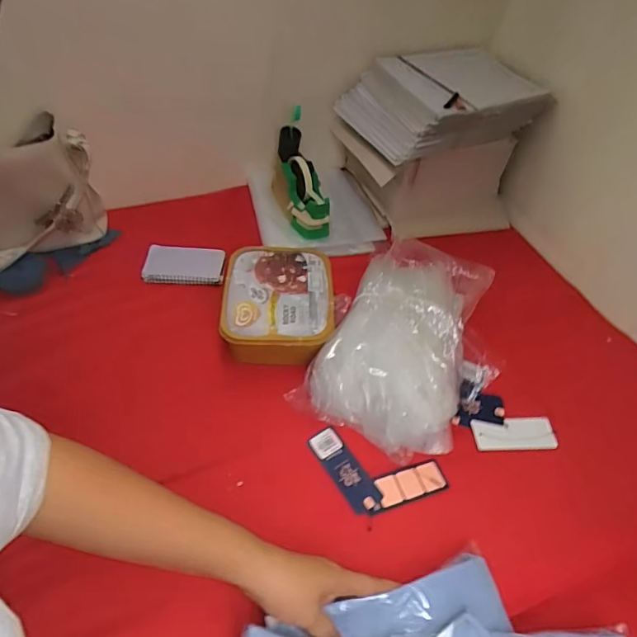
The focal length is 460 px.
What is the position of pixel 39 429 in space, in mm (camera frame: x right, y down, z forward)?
(-243, 96, 399)

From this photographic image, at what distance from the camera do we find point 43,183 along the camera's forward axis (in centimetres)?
73.5

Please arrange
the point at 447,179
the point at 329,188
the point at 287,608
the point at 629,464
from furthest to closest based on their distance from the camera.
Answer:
1. the point at 329,188
2. the point at 447,179
3. the point at 629,464
4. the point at 287,608

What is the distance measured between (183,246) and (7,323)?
12.37 inches

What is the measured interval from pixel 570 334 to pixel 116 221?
0.860m

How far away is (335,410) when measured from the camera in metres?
0.653

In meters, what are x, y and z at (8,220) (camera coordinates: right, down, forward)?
(-0.494, -0.156, 0.733)

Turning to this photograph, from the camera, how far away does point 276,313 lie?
68.5 centimetres

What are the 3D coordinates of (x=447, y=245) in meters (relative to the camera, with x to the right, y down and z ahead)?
(0.263, -0.149, 0.935)

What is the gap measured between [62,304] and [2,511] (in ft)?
1.640

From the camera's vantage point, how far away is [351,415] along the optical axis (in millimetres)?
656

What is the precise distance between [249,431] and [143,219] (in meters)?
0.519

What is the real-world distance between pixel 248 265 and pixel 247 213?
0.240 m

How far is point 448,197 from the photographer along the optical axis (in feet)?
3.155

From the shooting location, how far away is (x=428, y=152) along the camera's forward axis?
0.830m

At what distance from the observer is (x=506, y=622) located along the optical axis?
49.8 centimetres

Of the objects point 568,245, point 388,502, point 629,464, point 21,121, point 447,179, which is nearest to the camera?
point 388,502

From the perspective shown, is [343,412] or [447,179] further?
[447,179]

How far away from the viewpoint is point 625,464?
0.673 meters

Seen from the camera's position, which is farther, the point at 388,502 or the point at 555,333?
the point at 555,333

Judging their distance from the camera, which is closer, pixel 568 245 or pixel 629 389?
pixel 629 389

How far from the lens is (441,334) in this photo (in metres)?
0.628

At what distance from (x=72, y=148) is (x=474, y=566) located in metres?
0.808
